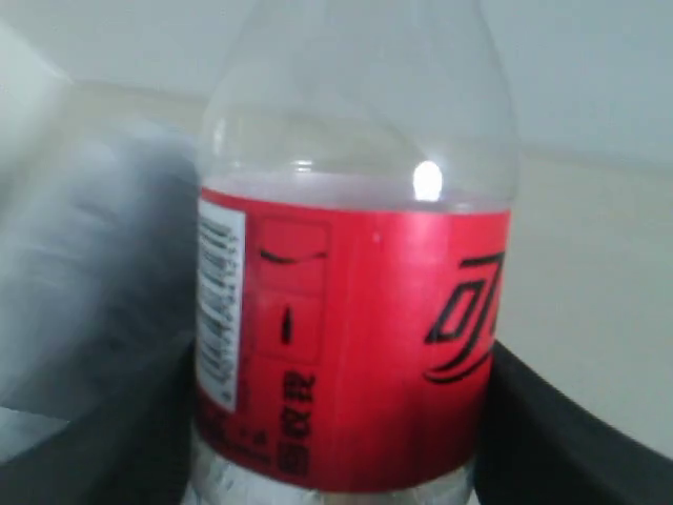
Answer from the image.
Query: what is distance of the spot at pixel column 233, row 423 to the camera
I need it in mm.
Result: About 87 millimeters.
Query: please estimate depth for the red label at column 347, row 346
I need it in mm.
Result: Maybe 81 millimeters.
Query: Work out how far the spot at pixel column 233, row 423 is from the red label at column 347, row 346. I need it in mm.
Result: About 24 millimeters, straight-line.
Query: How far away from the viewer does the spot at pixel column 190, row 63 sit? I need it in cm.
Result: It's about 46.5 centimeters away.
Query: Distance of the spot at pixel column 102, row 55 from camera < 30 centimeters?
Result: No
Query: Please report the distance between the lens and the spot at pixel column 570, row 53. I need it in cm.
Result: It's 37.8 centimeters away.
